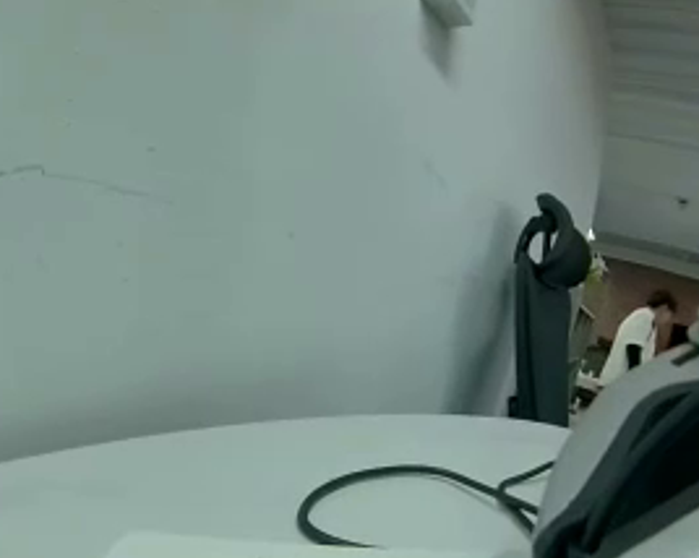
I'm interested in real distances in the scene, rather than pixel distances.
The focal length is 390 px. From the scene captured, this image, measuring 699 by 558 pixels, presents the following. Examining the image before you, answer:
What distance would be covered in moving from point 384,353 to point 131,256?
0.380 meters

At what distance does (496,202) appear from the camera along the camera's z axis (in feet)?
2.820

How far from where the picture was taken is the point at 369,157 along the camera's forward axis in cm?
50.1

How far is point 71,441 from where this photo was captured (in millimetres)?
235

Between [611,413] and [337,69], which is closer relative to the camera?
[611,413]

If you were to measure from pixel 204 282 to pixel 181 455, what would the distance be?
149 mm

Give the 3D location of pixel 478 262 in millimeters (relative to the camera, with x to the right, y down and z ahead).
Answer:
(261, -42, 816)

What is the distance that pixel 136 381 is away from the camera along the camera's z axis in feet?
0.927

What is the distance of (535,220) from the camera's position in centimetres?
89.6

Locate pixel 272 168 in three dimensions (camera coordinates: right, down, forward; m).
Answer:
(-0.071, -0.107, 0.388)

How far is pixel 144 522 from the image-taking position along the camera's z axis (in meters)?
0.159

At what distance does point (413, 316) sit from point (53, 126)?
0.518 metres

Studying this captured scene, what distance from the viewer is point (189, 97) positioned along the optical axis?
1.031ft

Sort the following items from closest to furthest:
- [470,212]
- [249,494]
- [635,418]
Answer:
[635,418], [249,494], [470,212]

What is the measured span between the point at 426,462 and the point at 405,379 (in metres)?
0.333

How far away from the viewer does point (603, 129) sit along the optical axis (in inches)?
81.98

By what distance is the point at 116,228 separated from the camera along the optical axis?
274 mm

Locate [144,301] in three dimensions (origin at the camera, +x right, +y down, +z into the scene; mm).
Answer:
(-158, 10, 291)

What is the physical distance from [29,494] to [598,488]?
27.3 cm

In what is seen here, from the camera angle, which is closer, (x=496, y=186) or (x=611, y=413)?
(x=611, y=413)

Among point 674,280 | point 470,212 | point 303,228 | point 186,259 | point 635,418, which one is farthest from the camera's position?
point 674,280

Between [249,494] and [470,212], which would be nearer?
[249,494]
